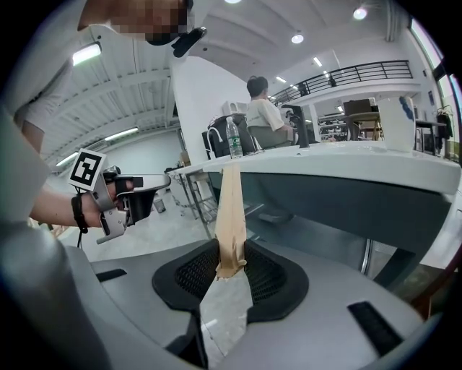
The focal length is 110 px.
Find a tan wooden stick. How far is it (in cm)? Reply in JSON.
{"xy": [229, 229], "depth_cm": 10.8}
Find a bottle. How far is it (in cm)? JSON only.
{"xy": [232, 128], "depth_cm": 52.6}
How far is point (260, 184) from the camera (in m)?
0.242
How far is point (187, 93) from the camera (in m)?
1.330
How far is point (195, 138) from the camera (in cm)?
154.8
